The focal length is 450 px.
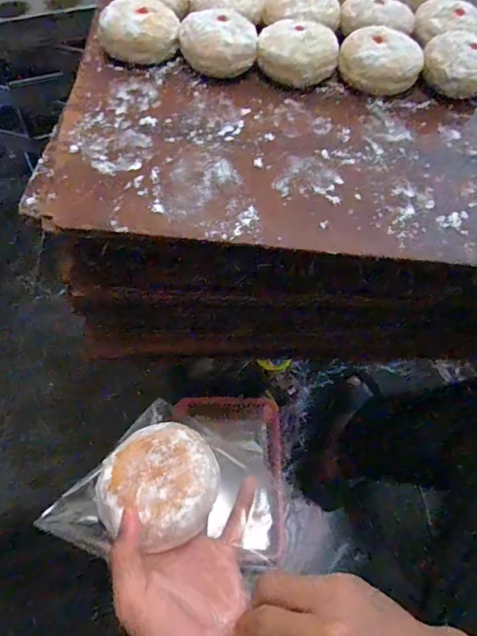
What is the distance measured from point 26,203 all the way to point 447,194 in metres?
0.396

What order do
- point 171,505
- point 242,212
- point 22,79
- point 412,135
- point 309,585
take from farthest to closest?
point 22,79 > point 412,135 > point 242,212 > point 171,505 > point 309,585

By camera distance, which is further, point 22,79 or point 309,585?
point 22,79

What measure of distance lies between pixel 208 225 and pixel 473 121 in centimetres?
32.9

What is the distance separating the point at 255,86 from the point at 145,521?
445 mm

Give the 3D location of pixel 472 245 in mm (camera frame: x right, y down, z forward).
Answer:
(207, -64, 400)

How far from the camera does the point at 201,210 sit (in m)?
0.398

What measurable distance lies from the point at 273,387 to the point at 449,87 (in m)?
0.581

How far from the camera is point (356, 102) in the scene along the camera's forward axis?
19.63 inches

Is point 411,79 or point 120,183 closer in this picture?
point 120,183

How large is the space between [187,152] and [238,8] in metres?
0.219

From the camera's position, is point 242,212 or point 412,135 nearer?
point 242,212

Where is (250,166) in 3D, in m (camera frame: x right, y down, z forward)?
(0.011, -0.146, 0.430)

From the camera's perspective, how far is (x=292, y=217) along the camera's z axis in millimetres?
404

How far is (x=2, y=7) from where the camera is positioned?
3.669 ft

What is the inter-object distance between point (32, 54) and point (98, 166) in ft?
3.395

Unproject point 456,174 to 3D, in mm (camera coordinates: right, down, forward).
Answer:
(214, -141, 444)

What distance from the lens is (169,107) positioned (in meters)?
0.466

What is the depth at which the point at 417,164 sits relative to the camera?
45.2 centimetres

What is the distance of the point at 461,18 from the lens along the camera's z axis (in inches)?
21.08

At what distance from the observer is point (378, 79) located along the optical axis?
0.477 meters

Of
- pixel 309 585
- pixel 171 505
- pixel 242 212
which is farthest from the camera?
pixel 242 212

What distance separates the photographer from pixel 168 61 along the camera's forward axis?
0.505m
